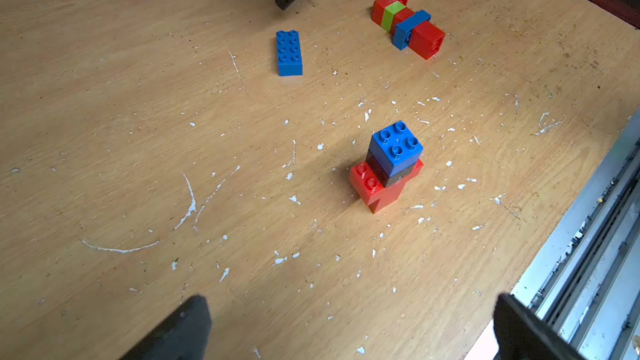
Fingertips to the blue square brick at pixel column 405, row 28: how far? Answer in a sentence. The blue square brick at pixel column 405, row 28 sits 40.2 centimeters from the gripper's fingertips.
